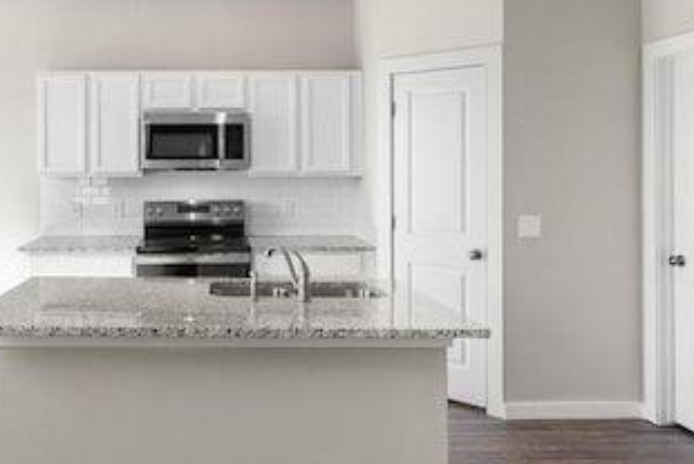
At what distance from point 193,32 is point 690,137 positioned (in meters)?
3.33

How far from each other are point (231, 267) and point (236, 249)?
0.58 ft

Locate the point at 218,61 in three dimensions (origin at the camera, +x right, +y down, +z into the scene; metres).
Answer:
(-0.94, -1.24, 5.89)

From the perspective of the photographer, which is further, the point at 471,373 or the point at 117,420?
the point at 471,373

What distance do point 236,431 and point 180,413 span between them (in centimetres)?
21

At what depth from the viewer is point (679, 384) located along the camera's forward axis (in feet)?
15.2

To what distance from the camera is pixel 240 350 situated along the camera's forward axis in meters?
2.92

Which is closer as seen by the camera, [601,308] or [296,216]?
[601,308]

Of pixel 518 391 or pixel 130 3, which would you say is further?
pixel 130 3

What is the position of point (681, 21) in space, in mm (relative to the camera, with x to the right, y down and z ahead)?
(1666, -1066, 4303)

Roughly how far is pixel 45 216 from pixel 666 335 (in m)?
4.05

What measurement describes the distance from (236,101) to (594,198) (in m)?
2.38

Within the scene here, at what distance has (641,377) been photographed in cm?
479

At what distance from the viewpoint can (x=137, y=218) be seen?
585 centimetres

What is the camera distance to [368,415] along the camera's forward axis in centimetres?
296

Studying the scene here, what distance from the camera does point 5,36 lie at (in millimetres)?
5681

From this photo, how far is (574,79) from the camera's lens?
15.2 feet

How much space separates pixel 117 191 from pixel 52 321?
10.6ft

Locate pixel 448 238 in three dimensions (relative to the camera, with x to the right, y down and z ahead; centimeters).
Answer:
(58, 3, 495)

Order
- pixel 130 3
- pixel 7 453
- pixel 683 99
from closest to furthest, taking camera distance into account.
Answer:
pixel 7 453 < pixel 683 99 < pixel 130 3

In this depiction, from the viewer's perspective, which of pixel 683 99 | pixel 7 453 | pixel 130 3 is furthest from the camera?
pixel 130 3

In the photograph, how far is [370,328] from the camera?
273 cm

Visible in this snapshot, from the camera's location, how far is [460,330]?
110 inches
